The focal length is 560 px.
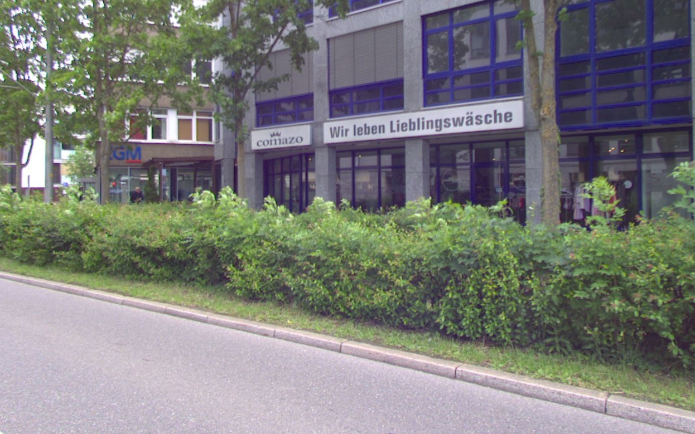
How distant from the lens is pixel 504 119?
15139 millimetres

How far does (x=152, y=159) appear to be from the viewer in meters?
30.8

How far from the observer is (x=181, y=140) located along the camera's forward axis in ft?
104

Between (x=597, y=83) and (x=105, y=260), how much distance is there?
12399 mm

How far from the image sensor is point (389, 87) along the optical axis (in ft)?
57.8

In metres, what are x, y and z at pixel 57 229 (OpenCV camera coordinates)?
(-5.53, 0.24, 10.34)

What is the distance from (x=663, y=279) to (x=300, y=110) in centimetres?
1681

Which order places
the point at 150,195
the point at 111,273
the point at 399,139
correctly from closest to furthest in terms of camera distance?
the point at 111,273, the point at 399,139, the point at 150,195

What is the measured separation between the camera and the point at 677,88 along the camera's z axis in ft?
43.9

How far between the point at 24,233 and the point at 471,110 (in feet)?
38.1

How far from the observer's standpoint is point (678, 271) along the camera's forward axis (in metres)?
4.30

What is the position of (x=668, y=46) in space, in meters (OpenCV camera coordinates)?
(7.60, -3.94, 13.42)

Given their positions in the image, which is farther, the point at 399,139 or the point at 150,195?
the point at 150,195

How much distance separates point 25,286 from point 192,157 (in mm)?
22393

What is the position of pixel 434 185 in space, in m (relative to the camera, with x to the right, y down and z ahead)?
(3.12, -1.10, 20.21)

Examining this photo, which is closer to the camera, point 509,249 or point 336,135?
point 509,249

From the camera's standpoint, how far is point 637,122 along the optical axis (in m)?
14.0

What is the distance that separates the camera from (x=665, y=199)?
627 inches

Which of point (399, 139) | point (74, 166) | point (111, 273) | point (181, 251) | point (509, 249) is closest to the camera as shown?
point (509, 249)

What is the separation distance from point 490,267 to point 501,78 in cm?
1141

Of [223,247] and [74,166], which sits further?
[74,166]

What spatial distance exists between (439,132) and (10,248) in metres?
11.5

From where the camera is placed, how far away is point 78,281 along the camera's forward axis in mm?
9558
